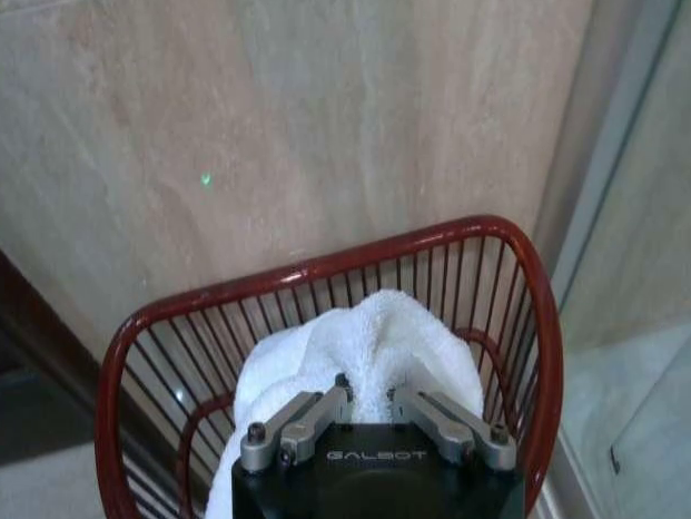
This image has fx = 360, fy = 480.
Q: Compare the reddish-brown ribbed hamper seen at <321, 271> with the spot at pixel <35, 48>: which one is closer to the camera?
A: The spot at pixel <35, 48> is the nearer one.
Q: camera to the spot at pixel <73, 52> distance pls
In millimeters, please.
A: It's roughly 229 mm from the lens.
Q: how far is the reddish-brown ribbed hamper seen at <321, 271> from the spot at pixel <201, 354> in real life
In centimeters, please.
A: About 14.2 cm apart.
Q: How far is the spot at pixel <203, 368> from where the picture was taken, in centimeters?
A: About 37.6 cm.
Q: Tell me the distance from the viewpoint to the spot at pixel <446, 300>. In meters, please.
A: It's 0.370 m away.
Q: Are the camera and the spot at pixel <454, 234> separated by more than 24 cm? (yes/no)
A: Yes
